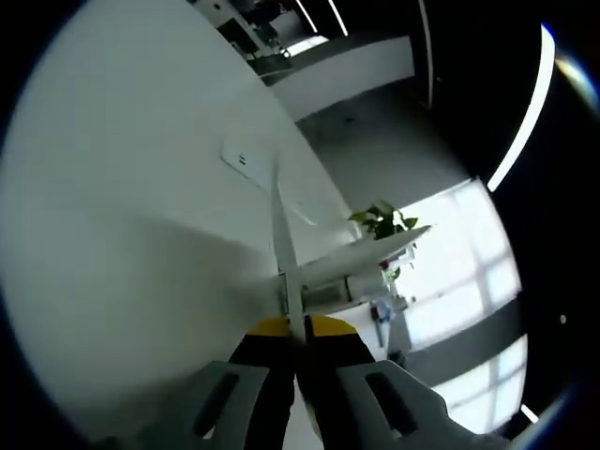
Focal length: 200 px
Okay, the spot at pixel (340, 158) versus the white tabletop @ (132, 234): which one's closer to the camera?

The white tabletop @ (132, 234).

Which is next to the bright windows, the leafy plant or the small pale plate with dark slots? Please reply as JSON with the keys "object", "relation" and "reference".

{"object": "leafy plant", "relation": "next to", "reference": "bright windows"}

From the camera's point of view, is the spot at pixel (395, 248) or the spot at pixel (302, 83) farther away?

The spot at pixel (302, 83).

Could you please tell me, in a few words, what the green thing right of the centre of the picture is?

A leafy plant

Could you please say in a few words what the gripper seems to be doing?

Holding or reaching for a thin, pale object

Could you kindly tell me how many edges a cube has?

Twelve edges

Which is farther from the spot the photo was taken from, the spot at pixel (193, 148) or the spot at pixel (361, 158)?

The spot at pixel (361, 158).

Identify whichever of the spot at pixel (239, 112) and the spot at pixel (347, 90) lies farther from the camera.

The spot at pixel (347, 90).

